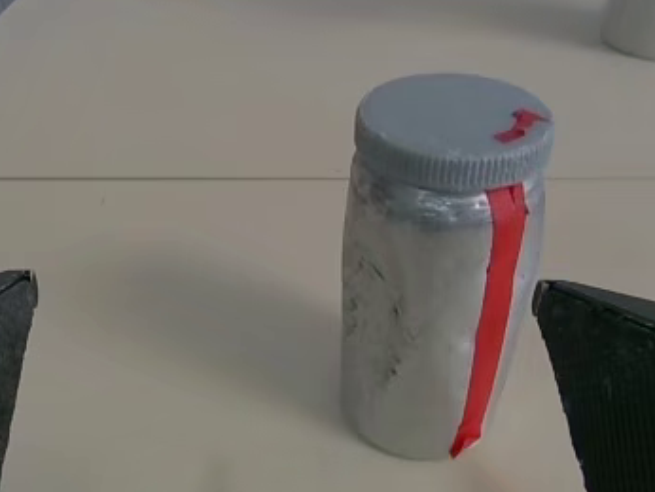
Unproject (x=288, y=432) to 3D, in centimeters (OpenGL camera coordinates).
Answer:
(-1.3, -6.0, -23.9)

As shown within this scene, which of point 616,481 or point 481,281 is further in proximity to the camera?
point 481,281

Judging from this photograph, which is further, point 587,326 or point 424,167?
point 424,167

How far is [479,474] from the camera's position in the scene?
0.231 meters

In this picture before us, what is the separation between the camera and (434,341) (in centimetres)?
20.4

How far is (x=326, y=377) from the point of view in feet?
0.845

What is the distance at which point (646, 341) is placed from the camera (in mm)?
82

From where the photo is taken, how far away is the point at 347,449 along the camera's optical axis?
235 mm

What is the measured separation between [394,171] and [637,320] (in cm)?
10.4

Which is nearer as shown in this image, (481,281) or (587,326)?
(587,326)

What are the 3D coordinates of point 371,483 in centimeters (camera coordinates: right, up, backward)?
(1.3, -7.1, -22.6)

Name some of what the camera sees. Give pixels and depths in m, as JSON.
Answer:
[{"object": "lid", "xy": [455, 133], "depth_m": 0.185}]

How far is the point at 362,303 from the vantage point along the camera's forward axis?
0.693ft

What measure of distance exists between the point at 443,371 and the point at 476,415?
0.024 m

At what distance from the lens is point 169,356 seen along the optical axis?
26.0 cm

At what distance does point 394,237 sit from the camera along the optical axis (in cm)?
19.1
